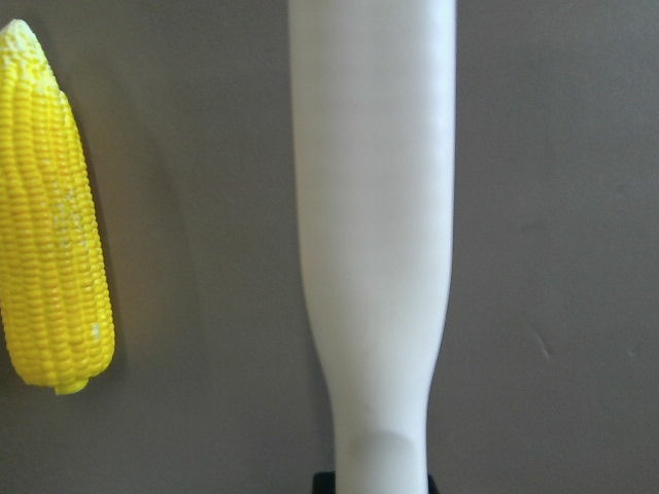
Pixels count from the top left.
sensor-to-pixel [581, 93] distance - 9.4 inches
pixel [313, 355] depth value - 11.0 inches
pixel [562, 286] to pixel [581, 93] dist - 4.0 inches
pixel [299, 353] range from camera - 11.0 inches
